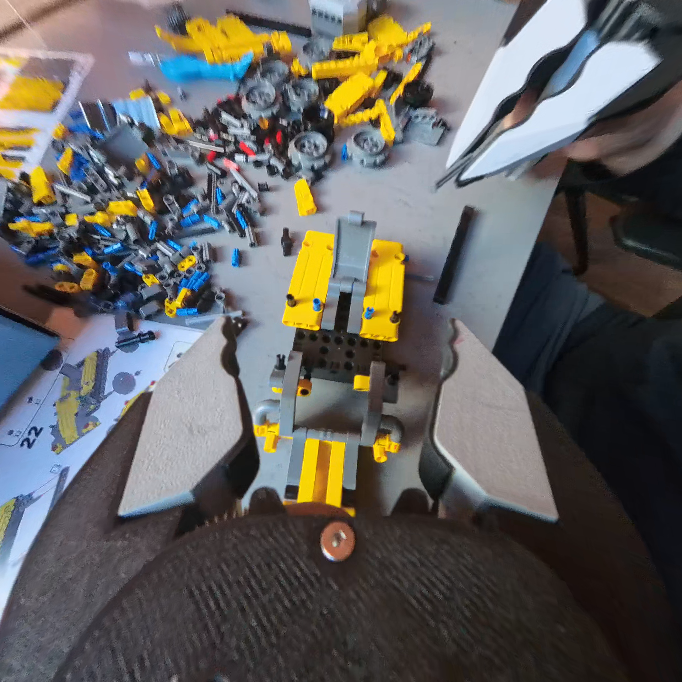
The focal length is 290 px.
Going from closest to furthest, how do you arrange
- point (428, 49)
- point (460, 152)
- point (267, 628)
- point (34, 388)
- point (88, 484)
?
point (267, 628), point (88, 484), point (460, 152), point (34, 388), point (428, 49)

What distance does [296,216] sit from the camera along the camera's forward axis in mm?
246

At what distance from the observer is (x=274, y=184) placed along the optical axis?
25.8 cm

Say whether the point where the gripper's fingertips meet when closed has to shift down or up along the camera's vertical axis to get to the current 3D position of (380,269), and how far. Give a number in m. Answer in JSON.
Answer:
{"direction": "up", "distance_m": 0.033}

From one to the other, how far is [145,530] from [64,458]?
0.175m

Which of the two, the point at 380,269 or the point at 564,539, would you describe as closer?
the point at 564,539

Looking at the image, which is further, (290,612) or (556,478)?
(556,478)

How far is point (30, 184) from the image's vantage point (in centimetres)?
23.7

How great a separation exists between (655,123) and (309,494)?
33.8cm

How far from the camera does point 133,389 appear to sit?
0.619ft

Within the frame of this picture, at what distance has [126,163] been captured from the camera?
0.249 meters

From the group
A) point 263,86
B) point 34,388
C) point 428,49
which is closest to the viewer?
point 34,388

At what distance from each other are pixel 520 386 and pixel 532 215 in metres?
0.246

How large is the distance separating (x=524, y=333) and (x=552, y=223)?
1.069 metres

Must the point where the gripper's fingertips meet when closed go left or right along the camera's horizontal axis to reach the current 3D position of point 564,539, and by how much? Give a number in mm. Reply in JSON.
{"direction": "right", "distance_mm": 42}

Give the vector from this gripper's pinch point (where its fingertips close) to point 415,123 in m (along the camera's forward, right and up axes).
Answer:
(0.138, 0.076, 0.206)

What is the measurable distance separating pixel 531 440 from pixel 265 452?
0.500 feet

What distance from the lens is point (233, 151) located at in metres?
0.263

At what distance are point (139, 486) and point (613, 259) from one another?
1514 millimetres

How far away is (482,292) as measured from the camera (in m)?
0.230

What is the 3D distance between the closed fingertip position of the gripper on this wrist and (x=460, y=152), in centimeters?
11.3

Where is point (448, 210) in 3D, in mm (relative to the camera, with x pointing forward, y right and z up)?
(258, 97, 118)

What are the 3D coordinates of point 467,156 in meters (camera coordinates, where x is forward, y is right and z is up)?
(0.159, 0.071, 0.103)

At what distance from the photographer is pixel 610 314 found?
1.057ft

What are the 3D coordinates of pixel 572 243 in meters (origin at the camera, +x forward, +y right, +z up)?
(1.051, 0.851, 0.357)

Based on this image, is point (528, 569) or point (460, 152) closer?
point (528, 569)

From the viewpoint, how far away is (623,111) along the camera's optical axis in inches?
5.78
